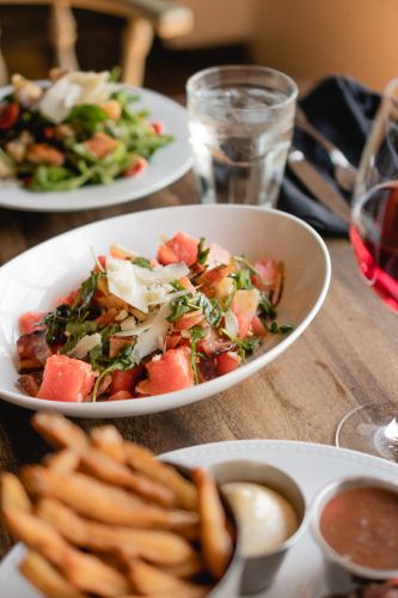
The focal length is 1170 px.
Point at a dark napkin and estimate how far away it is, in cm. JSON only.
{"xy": [346, 133], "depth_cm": 102.1}
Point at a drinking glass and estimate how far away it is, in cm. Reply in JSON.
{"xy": [240, 132], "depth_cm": 89.3}
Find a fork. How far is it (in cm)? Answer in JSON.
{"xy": [332, 152], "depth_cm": 97.7}
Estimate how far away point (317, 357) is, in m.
0.766
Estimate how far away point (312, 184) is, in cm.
93.7
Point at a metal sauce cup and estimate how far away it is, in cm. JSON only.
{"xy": [283, 487], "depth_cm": 60.5}
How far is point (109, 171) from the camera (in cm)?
93.0
